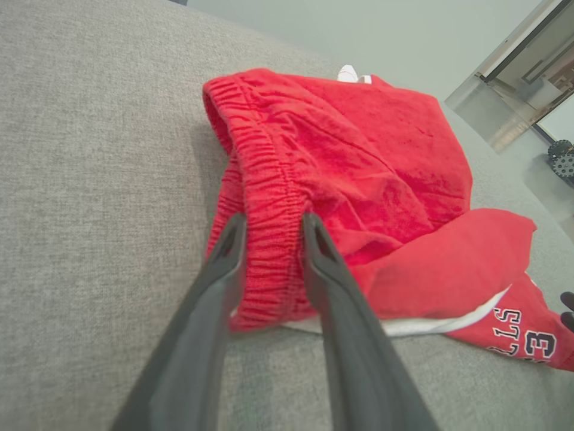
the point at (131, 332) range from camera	10.1 cm
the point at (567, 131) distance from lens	304.0 cm
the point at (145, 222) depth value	12.3 cm
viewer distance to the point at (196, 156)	15.7 cm
